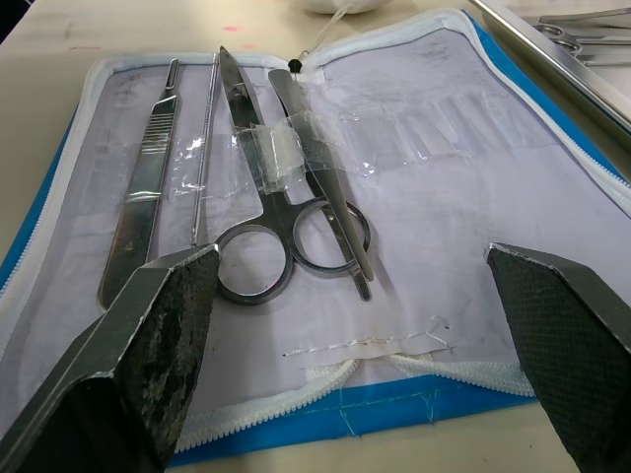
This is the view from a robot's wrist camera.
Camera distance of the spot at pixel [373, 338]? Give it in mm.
Approximately 92 mm
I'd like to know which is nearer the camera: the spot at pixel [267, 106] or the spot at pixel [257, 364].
The spot at pixel [257, 364]
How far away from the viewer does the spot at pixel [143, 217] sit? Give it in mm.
Approximately 112 mm
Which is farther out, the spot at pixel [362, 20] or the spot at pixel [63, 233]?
The spot at pixel [362, 20]
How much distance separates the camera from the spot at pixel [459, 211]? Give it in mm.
Approximately 114 mm
